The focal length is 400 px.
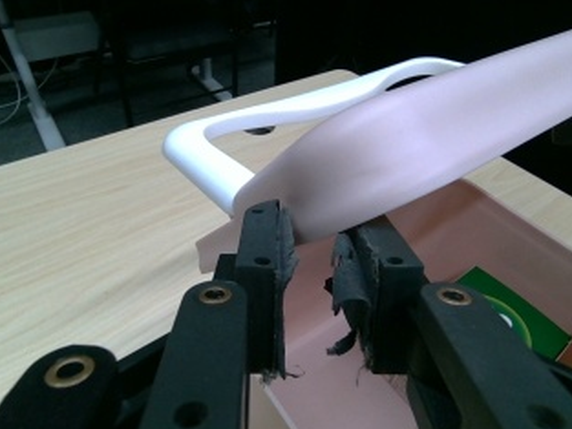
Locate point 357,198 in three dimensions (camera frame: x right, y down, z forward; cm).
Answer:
(1.7, -0.4, 9.3)

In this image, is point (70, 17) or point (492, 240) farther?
point (70, 17)

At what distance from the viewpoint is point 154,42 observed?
124.1 cm

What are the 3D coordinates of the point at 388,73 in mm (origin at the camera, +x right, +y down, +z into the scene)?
(67, -92, 260)

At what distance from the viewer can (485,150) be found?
9.8 cm

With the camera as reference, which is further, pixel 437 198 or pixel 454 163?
pixel 437 198

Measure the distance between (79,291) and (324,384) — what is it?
0.23 m

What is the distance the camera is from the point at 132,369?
0.06 m

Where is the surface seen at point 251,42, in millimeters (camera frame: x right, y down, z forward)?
(-205, -1012, 2331)

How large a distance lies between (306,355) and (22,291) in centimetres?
25.8

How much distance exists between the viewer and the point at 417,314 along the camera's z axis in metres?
0.07

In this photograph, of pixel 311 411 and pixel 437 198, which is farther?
pixel 437 198

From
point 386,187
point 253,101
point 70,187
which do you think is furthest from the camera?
point 253,101

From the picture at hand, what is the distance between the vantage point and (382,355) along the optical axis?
0.266 feet

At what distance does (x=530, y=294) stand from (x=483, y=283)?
35mm

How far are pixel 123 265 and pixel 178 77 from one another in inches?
68.78

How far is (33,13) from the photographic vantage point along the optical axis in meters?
1.39

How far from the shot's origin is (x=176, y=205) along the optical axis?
1.451ft

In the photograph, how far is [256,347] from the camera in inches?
3.10

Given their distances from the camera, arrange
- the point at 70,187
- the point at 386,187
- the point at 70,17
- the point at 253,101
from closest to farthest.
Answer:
the point at 386,187 < the point at 70,187 < the point at 253,101 < the point at 70,17

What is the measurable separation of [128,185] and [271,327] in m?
0.42

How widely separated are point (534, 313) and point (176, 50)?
125.3 centimetres

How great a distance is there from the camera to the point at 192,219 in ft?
1.40
